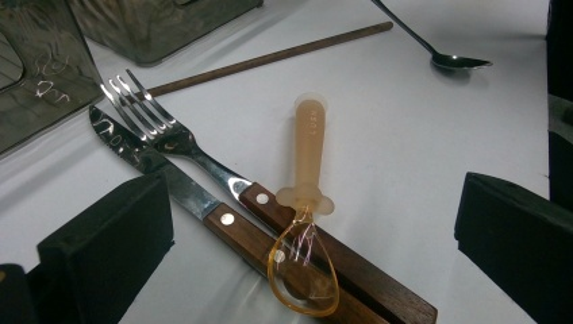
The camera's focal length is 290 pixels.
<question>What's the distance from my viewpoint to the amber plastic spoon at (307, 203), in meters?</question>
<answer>0.132 meters.</answer>
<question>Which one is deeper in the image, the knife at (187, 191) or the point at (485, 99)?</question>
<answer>The point at (485, 99).</answer>
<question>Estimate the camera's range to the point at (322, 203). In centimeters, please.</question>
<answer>13.5 centimeters.</answer>
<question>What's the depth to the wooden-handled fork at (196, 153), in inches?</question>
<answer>6.4 inches.</answer>
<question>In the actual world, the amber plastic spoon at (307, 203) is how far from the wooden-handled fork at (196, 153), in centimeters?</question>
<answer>7.0 centimeters.</answer>
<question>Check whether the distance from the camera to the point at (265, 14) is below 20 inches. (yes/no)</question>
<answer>Yes.</answer>
